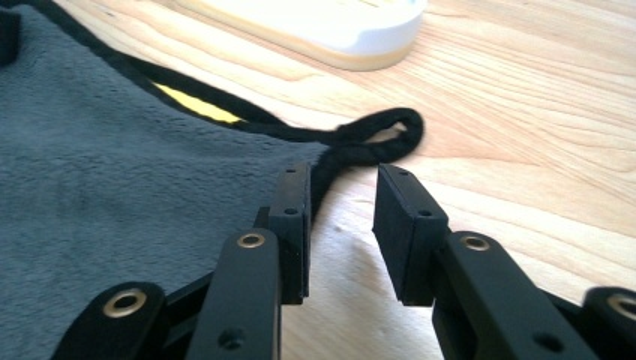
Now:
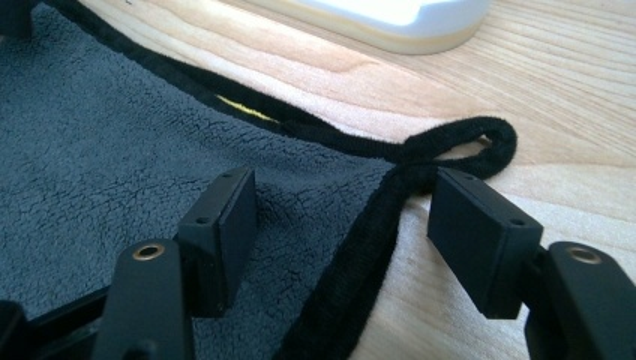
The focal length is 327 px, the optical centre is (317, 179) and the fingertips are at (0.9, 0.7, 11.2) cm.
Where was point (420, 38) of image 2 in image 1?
[359, 56]
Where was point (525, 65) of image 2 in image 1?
[443, 83]
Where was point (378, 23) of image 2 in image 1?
[325, 44]
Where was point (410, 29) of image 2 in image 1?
[350, 49]
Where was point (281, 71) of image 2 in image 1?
[242, 77]
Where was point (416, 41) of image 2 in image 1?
[355, 58]
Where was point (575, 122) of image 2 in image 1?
[476, 127]
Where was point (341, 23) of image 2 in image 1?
[294, 41]
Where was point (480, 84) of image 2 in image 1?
[406, 96]
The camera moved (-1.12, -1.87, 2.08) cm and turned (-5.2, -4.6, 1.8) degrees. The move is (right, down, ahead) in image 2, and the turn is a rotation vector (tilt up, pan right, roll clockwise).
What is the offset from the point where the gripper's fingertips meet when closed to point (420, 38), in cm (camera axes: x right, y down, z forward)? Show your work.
Match in image 1: (359, 56)
Lens distortion: small
Corrected for the turn = (359, 56) rotated by (5.2, 4.6, -1.8) degrees = (384, 17)
Parallax in x = 384 - 420 = -36 px
Pixels from centre = 384 - 317 = 67 px
Depth = (focal length * move right - pixels from centre * move ahead) / parallax = (327 * (-1.12) - 67 * 2.08) / (-36) = (-366.24 - 139.36) / (-36) = -505.6 / (-36) = 14.0 cm
Right of the camera = (x - centre x) * depth / focal length = (420 - 317) * 14.0 / 327 = 4.4 cm
Down from the camera = (y - centre y) * depth / focal length = (38 - 179) * 14.0 / 327 = -6.0 cm
Offset = (right, down, depth) - fingertips = (4.4, -6.0, 14.0) - (0.9, 0.7, 11.2) = (3.5, -6.7, 2.8) cm
Between the fingers? no
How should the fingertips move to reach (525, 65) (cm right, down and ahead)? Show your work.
Match in image 1: (443, 83)
Lens distortion: small
Corrected for the turn = (443, 83) rotated by (5.2, 4.6, -1.8) degrees = (475, 41)
Parallax in x = 475 - 525 = -50 px
Pixels from centre = 475 - 317 = 158 px
Depth = (focal length * move right - pixels from centre * move ahead) / parallax = (327 * (-1.12) - 158 * 2.08) / (-50) = (-366.24 - 328.64) / (-50) = -694.88 / (-50) = 13.9 cm
Right of the camera = (x - centre x) * depth / focal length = (525 - 317) * 13.9 / 327 = 8.8 cm
Down from the camera = (y - centre y) * depth / focal length = (65 - 179) * 13.9 / 327 = -4.8 cm
Offset = (right, down, depth) - fingertips = (8.8, -4.8, 13.9) - (0.9, 0.7, 11.2) = (7.9, -5.5, 2.7) cm
Between the fingers? no
